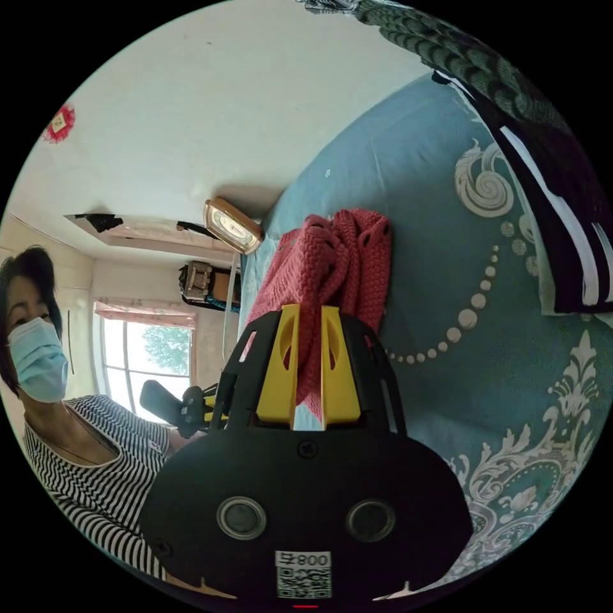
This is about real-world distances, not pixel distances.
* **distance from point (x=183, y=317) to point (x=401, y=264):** 347.5 centimeters
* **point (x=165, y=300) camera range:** 255.7 centimeters
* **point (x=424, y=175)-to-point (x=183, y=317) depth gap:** 256.6 centimeters
